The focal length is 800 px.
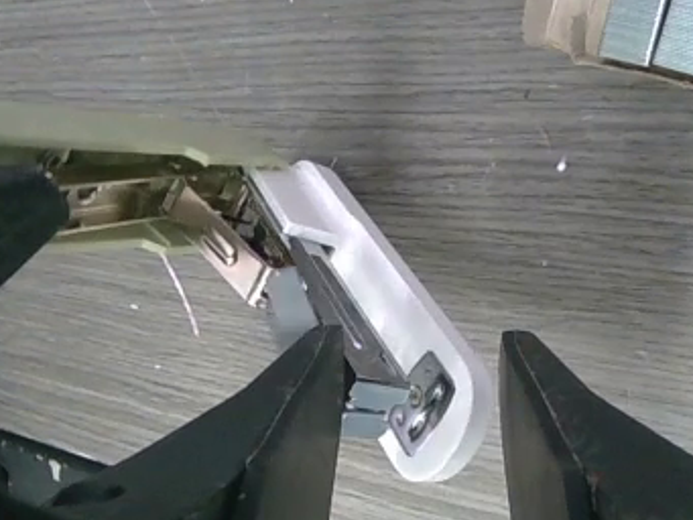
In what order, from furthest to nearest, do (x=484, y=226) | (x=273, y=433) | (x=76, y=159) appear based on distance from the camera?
(x=484, y=226)
(x=76, y=159)
(x=273, y=433)

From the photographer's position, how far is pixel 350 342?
173 mm

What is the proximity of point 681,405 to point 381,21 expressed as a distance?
0.421 feet

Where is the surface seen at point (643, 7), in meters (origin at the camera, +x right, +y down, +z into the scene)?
(0.066, -0.056, 0.171)

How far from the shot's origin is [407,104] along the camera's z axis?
0.717 ft

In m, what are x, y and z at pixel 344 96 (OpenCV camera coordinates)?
(0.000, -0.047, 0.230)

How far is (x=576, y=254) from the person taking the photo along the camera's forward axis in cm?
19.9

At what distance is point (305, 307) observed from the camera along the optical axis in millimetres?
186

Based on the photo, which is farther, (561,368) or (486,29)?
(486,29)

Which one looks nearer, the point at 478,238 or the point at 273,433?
the point at 273,433

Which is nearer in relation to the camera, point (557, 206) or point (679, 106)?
point (679, 106)

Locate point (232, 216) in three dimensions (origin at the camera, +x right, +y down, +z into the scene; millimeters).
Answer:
(-28, -11, 202)

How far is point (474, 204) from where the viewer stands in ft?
0.698

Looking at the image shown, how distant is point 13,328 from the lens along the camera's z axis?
34.3 centimetres

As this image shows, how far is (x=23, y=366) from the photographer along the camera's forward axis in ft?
1.129

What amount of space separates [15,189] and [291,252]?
0.215 feet

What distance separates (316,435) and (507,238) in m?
0.107

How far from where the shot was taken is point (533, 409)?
10.3 centimetres

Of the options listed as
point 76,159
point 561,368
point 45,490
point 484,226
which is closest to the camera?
point 561,368

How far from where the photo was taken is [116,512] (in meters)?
0.068

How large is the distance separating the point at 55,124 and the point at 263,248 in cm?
5.6

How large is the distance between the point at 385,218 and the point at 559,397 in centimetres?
13.0

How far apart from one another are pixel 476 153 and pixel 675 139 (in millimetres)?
52
